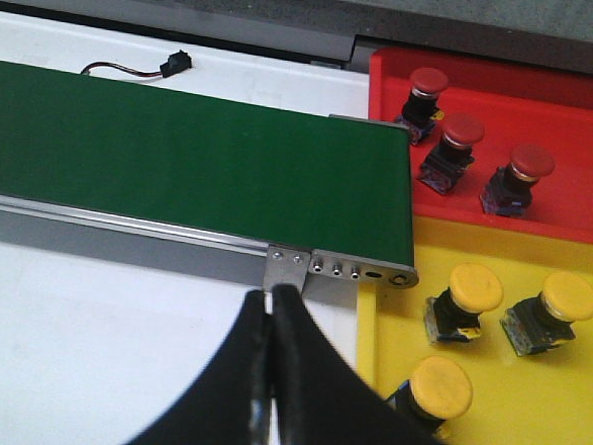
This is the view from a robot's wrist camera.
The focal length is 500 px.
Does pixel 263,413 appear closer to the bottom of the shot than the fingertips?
yes
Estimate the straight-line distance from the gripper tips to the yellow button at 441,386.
9.2 in
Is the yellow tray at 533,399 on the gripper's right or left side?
right
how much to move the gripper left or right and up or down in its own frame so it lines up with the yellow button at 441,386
right 4.1 in; down 5.9 in
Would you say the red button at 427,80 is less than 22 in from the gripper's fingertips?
yes
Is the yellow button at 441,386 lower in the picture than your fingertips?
yes
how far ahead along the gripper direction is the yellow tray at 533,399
8.1 in
